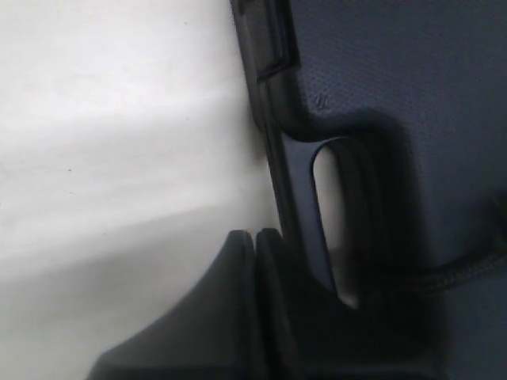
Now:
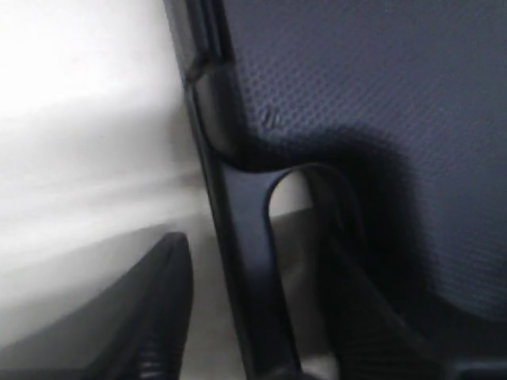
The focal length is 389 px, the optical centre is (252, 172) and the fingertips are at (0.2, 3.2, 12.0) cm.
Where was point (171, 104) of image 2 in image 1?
[240, 100]
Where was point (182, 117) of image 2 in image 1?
[247, 110]
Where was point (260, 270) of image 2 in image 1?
[309, 214]
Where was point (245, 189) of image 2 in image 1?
[298, 154]
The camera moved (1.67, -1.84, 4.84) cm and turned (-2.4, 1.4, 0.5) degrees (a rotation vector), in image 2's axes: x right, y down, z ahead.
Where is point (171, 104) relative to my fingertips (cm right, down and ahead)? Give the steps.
In image 1: (240, 100)
Lens distortion: small
Without the rotation = (240, 100) rotated by (2.4, -1.4, -0.5) degrees = (230, 83)
Shift in x = 230 - 171 = 59 px
Pixels from centre = 230 - 252 = -22 px
Depth = (focal length * move right - pixels from centre * move ahead) / shift = (389 * 1.67 - (-22) * 4.84) / 59 = (649.63 - (-106.48)) / 59 = 756.11 / 59 = 12.8 cm
Right of the camera = (x - centre x) * depth / focal length = (171 - 252) * 12.8 / 389 = -2.7 cm
Down from the camera = (y - centre y) * depth / focal length = (104 - 172) * 12.8 / 389 = -2.2 cm
From the fingertips = (right, down, depth) - fingertips = (-2.7, -2.2, 12.8) - (0.2, 3.2, 12.0) = (-2.9, -5.4, 0.8) cm
If I closed now, would that point be between the fingertips? no
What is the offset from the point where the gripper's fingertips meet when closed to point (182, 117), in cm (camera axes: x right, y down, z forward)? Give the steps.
In image 1: (247, 110)
Lens distortion: small
Without the rotation = (247, 110) rotated by (2.4, -1.4, -0.5) degrees = (237, 93)
Shift in x = 237 - 182 = 55 px
Pixels from centre = 237 - 252 = -15 px
Depth = (focal length * move right - pixels from centre * move ahead) / shift = (389 * 1.67 - (-15) * 4.84) / 55 = (649.63 - (-72.6)) / 55 = 722.23 / 55 = 13.1 cm
Right of the camera = (x - centre x) * depth / focal length = (182 - 252) * 13.1 / 389 = -2.4 cm
Down from the camera = (y - centre y) * depth / focal length = (117 - 172) * 13.1 / 389 = -1.9 cm
From the fingertips = (right, down, depth) - fingertips = (-2.4, -1.9, 13.1) - (0.2, 3.2, 12.0) = (-2.6, -5.1, 1.1) cm
If I closed now, would that point be between the fingertips? no
